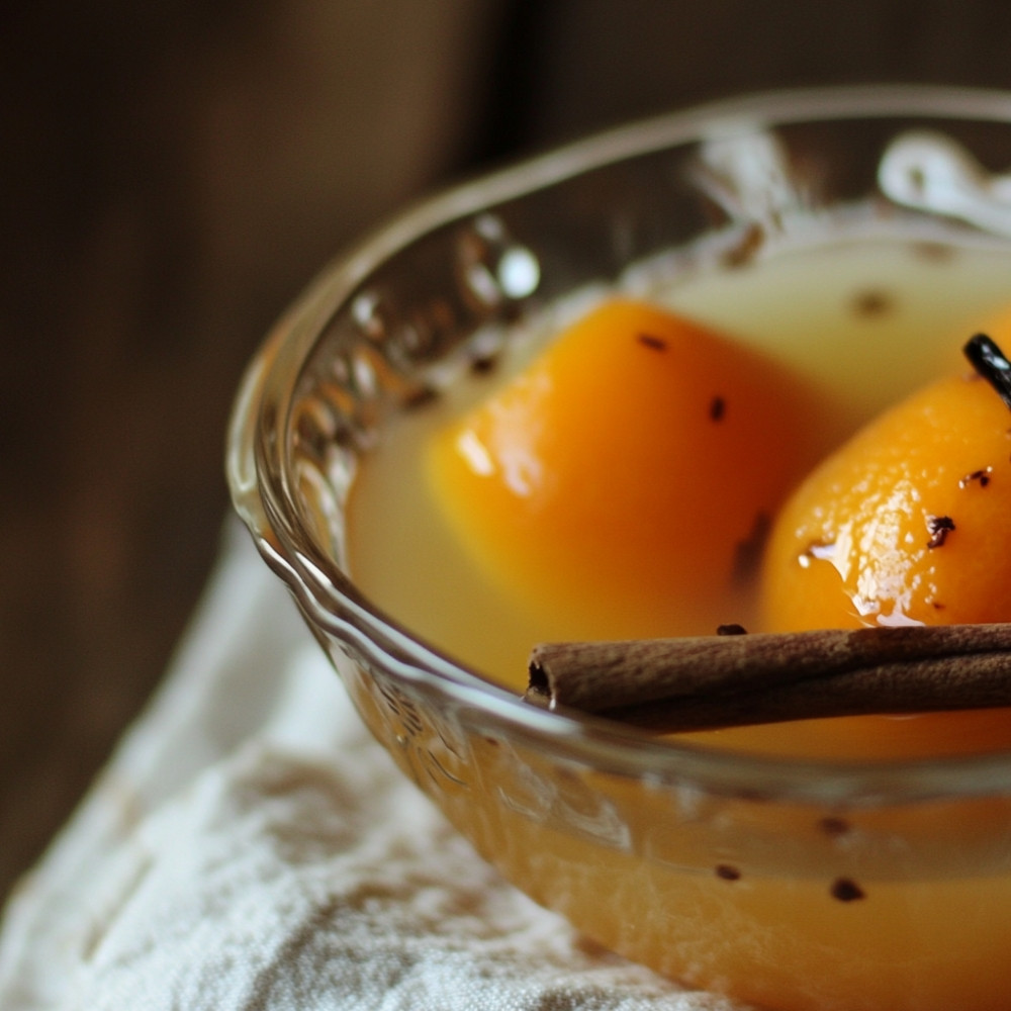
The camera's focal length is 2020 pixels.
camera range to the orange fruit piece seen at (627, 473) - 23 centimetres
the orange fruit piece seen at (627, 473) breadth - 4 centimetres
